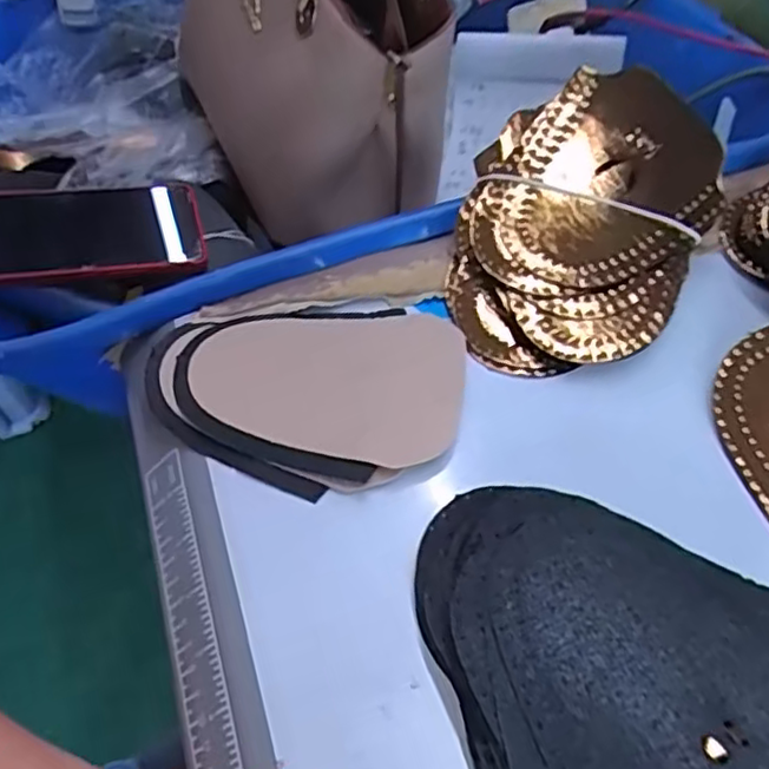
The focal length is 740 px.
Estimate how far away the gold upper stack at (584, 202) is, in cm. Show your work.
Edge pixels: (584, 66), (584, 364)
Physical size ~ 15.3 cm
Size in pixels = 364 - 66 = 298 px
Distance = focal length * physical size / size in pixels = 740 * 15.3 / 298 = 38.0 cm
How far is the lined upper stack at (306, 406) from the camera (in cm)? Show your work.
Edge pixels: (148, 402), (463, 402)
Physical size ~ 15.0 cm
Size in pixels = 463 - 148 = 315 px
Distance = focal length * physical size / size in pixels = 740 * 15.0 / 315 = 35.2 cm
